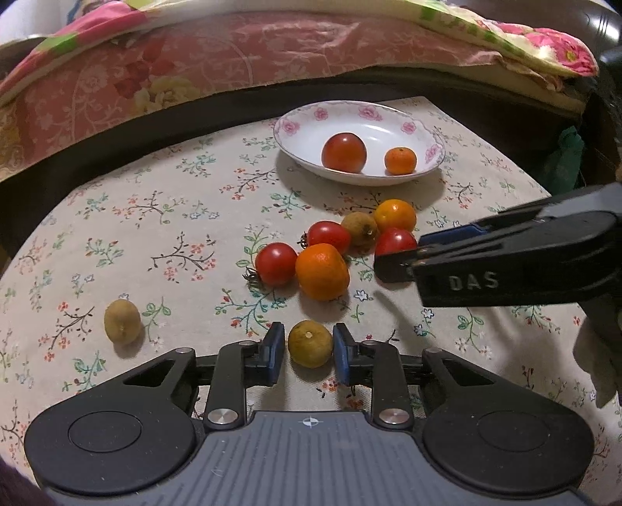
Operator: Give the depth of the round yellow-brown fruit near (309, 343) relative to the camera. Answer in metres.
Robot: 0.150m
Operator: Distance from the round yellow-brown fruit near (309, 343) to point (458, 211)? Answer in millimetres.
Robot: 202mm
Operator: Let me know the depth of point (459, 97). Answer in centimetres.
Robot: 46.9cm
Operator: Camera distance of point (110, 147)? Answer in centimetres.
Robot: 29.5cm
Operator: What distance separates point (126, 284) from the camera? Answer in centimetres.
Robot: 19.5cm
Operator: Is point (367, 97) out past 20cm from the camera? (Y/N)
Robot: Y
